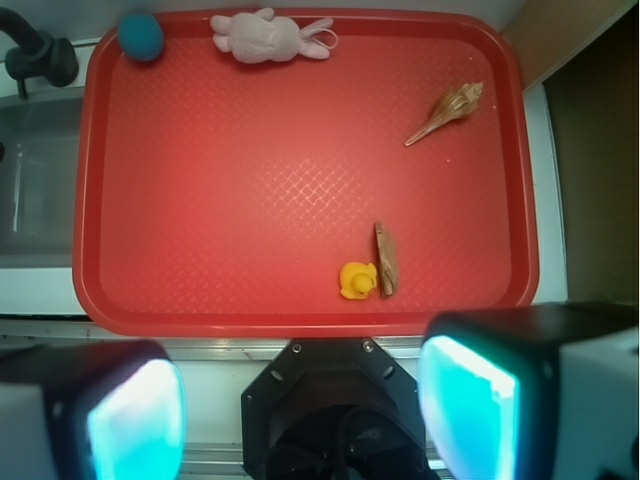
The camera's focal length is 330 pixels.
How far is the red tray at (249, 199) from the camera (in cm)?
30.4
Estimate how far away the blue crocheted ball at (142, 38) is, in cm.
28.6
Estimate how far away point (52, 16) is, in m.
0.280
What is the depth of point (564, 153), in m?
0.308
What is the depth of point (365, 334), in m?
0.287
